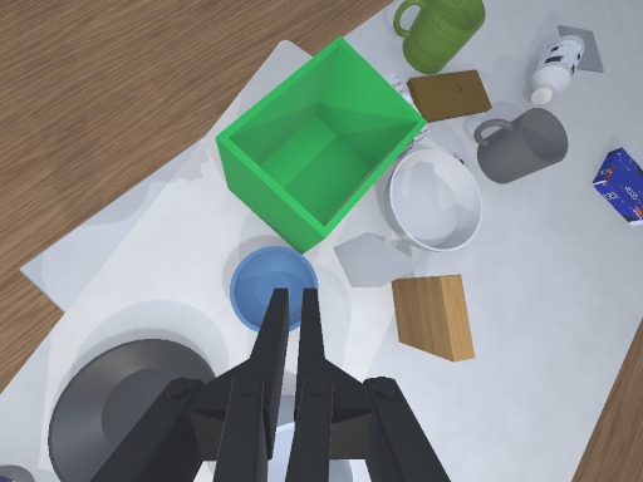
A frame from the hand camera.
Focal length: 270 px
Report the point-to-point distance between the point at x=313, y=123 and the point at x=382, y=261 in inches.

8.6

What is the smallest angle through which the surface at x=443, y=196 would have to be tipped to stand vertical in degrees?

90

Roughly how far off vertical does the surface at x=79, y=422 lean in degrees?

57

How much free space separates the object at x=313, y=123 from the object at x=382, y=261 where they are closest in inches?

1.0

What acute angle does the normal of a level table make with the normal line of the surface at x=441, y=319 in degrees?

89

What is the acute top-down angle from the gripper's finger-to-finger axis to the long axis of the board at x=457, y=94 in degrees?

19

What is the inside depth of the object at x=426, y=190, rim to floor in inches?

1.4

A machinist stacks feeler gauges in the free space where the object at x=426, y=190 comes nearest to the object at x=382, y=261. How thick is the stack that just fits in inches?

1.1

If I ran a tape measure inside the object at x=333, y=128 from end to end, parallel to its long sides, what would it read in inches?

6.1

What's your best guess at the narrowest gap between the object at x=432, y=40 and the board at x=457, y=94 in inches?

0.3

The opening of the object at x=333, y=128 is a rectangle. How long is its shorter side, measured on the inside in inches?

4.4

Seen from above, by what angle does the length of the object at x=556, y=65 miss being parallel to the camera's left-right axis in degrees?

56

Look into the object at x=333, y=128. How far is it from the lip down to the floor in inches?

4.6

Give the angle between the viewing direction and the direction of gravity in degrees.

17

